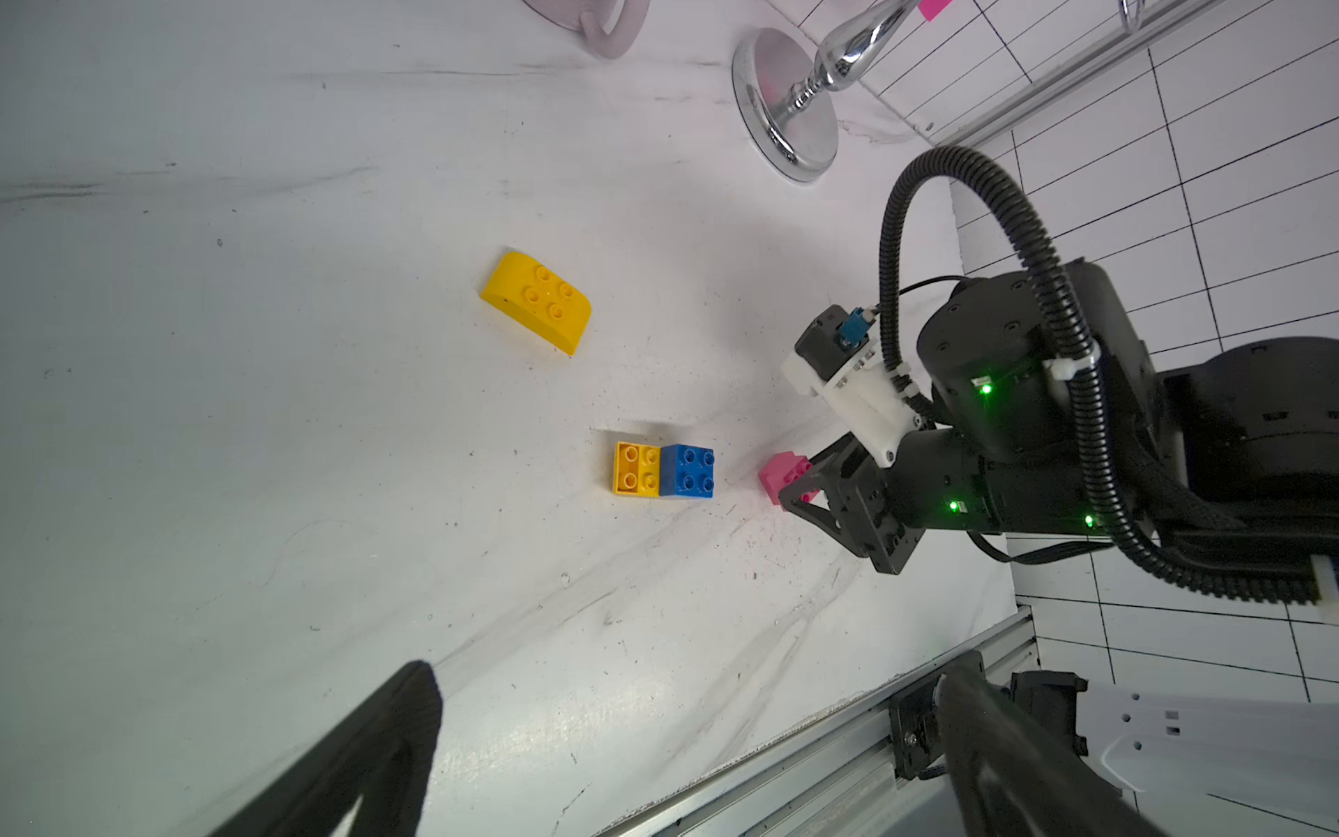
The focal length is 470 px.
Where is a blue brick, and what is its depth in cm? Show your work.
Location: (685, 463)
Opposite edges: (661, 470), (713, 471)
Span in pixels = √((713 - 661)² + (471 - 470)²) = 52 px
Actual span ≈ 3.6 cm
Distance = focal length · actual span / span in pixels = 470 · 3.6 / 52 = 32.5 cm
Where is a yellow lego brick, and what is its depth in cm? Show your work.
Location: (523, 289)
Opposite edges: (525, 325), (557, 276)
Span in pixels = √((557 - 525)² + (325 - 276)²) = 59 px
Actual span ≈ 3.5 cm
Distance = focal length · actual span / span in pixels = 470 · 3.5 / 59 = 27.9 cm
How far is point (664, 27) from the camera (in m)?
0.418
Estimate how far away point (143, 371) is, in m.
0.192
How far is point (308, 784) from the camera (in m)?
0.065
